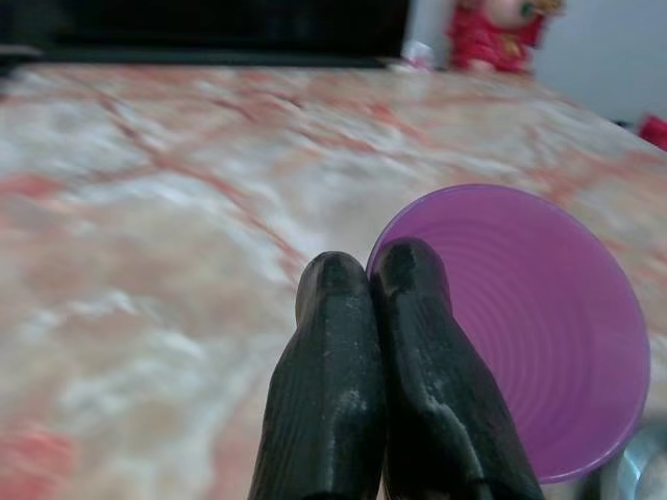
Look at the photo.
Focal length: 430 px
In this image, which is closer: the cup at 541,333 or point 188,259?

cup at 541,333

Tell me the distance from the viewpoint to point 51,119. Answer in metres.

0.494

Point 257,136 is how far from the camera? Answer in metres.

0.501

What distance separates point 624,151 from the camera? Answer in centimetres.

57.8

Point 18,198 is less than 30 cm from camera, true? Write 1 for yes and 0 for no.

0

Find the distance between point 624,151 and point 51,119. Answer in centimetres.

74.2

